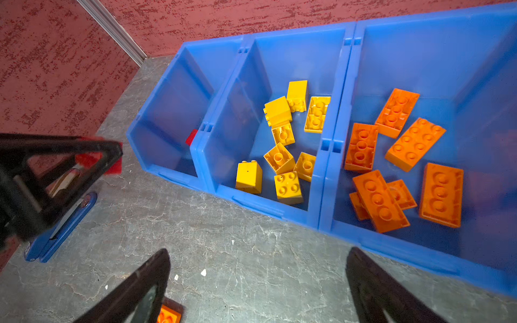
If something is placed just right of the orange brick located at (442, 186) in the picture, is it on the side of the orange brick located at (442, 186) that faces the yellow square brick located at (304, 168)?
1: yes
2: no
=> 2
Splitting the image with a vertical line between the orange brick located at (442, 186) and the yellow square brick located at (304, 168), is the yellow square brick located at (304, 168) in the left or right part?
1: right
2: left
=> 2
